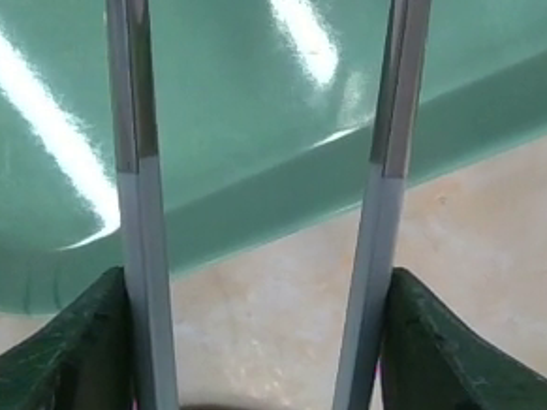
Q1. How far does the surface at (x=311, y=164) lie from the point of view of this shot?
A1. 20.8 cm

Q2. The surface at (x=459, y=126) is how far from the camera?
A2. 19.2 cm

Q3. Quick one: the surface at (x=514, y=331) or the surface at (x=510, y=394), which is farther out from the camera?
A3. the surface at (x=514, y=331)

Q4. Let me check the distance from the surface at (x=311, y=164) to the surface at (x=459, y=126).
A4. 3.9 cm

